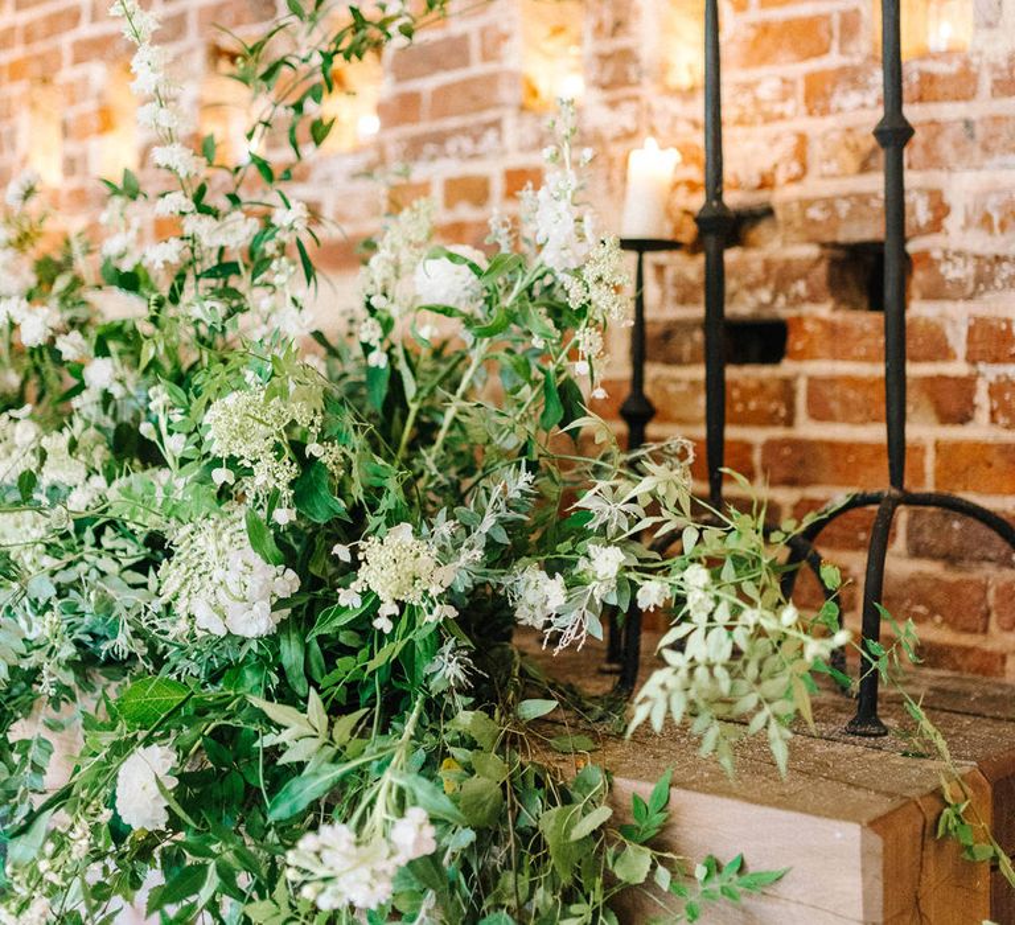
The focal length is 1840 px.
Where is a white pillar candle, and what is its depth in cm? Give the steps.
Location: (648, 190)
Endpoints: (641, 237), (654, 139)
Apparent span = sqrt((654 - 641)^2 + (237 - 139)^2) = 99 px
Real span: about 11.4 cm
Distance = focal length * real span / apparent span = 1840 * 11.4 / 99 = 211.9 cm
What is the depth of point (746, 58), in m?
2.226
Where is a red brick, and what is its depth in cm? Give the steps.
Location: (858, 216)
Endpoints: (779, 222), (948, 210)
Apparent span = sqrt((948 - 779)^2 + (222 - 210)^2) = 169 px
Real span: about 19.9 cm
Distance = focal length * real span / apparent span = 1840 * 19.9 / 169 = 216.7 cm
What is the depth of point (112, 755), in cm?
169.4
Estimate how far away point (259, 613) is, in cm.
167.3
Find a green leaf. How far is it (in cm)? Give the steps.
Location: (305, 790)
Endpoints: (268, 814), (350, 763)
Apparent span = sqrt((350 - 268)^2 + (814 - 763)^2) = 97 px
Real span: about 8.2 cm
Distance = focal length * real span / apparent span = 1840 * 8.2 / 97 = 155.5 cm
